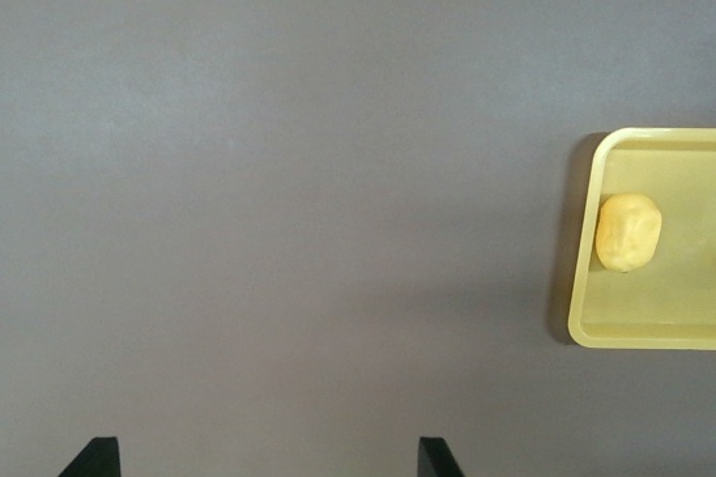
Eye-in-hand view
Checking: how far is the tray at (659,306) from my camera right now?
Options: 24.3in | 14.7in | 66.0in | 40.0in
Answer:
24.3in
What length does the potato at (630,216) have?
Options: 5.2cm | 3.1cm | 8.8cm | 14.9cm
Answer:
8.8cm
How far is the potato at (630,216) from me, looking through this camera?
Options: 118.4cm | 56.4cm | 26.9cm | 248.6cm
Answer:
56.4cm
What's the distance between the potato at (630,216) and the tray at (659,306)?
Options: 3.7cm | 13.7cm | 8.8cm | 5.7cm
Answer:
13.7cm
